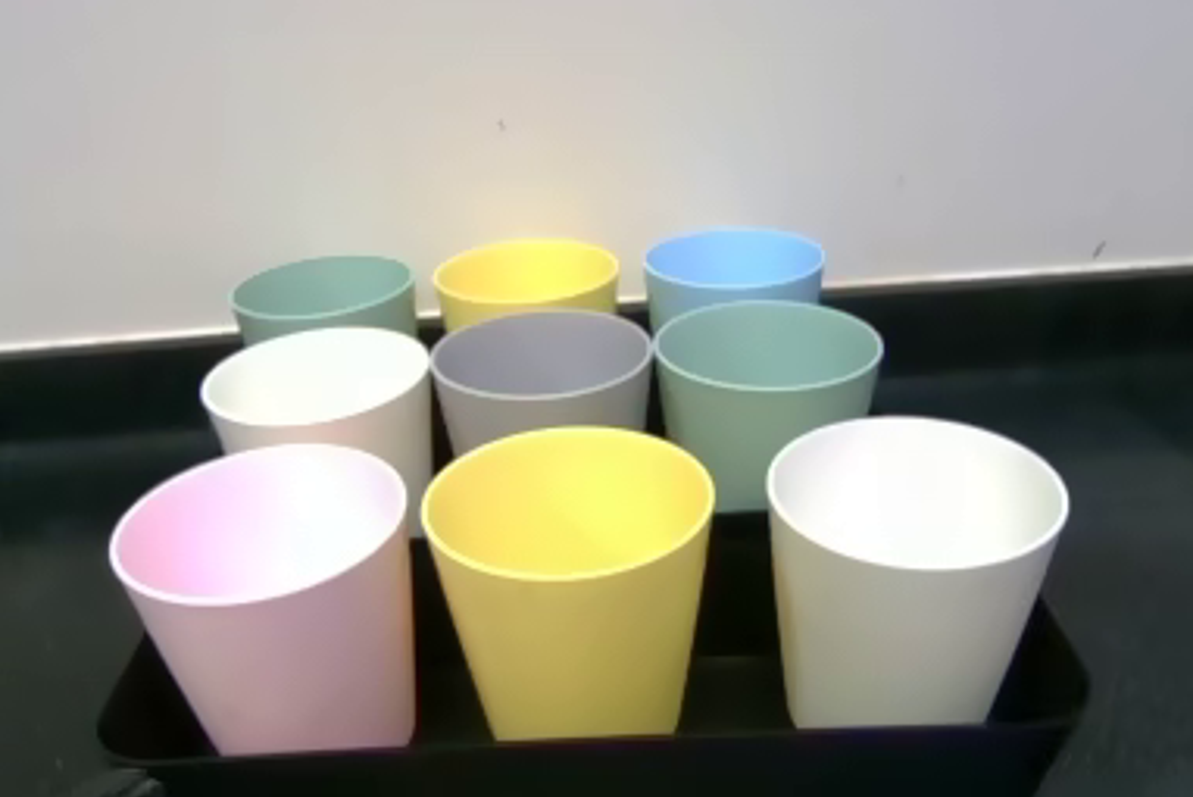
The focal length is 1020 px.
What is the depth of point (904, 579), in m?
0.23
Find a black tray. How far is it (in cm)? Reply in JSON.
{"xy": [741, 773], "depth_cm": 26.0}
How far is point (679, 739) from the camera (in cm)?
25.0
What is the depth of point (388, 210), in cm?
45.1
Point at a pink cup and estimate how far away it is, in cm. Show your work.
Location: (257, 551)
Opposite edges: (254, 453), (271, 752)
Apparent size = √((271 - 254)² + (752 - 453)²) = 299 px
True size ≈ 8.4 cm
Distance from the camera = focal length · true size / apparent size = 1020 · 8.4 / 299 = 28.7 cm
